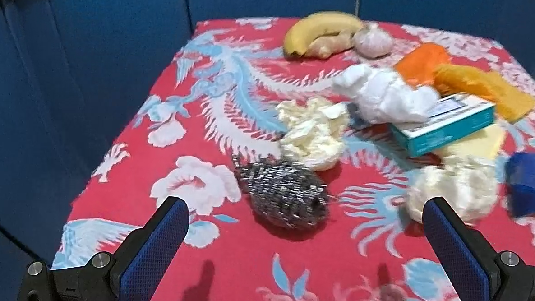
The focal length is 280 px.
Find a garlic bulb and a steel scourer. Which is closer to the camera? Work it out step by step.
Garlic bulb: at (373, 40), depth ≈ 34.4 cm
Steel scourer: at (285, 194), depth ≈ 16.0 cm
Depths: 16.0 < 34.4
Answer: steel scourer
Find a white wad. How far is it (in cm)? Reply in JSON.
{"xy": [385, 94], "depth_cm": 21.6}
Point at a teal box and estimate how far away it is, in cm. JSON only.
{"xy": [445, 124], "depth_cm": 20.1}
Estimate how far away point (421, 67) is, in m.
0.288
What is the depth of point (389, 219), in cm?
18.5
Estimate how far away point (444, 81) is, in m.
0.262
